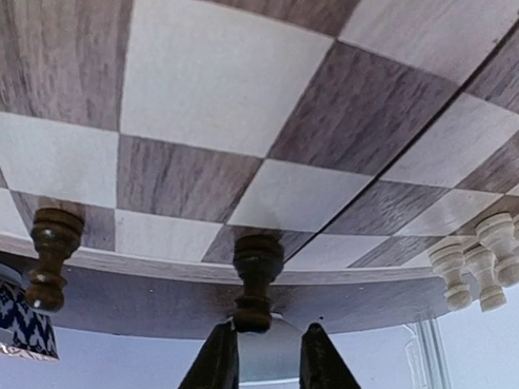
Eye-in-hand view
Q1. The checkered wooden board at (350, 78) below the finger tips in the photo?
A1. no

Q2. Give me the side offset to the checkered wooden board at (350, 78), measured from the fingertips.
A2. 1.3 cm to the right

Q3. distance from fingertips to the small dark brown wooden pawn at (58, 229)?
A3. 6.6 cm

